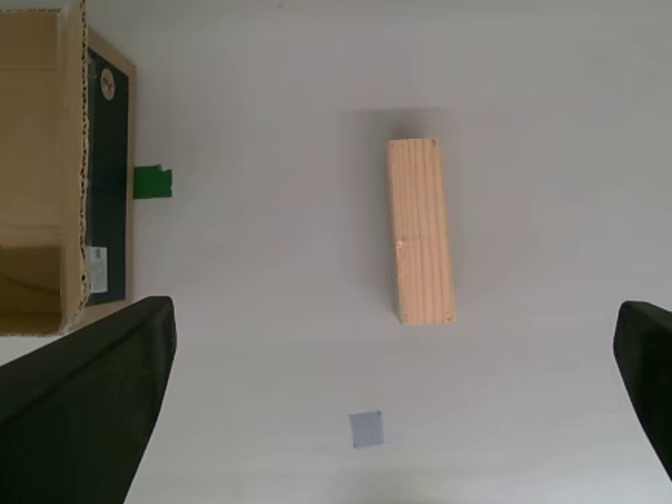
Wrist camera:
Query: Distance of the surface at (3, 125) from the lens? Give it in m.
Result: about 0.463 m
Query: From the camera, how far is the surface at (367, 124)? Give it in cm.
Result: about 45.1 cm
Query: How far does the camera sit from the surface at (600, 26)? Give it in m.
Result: about 0.442 m
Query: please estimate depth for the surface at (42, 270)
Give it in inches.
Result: about 18.2 in
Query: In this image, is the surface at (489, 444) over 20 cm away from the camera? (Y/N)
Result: Y
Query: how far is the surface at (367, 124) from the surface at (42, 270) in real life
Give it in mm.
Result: about 273 mm
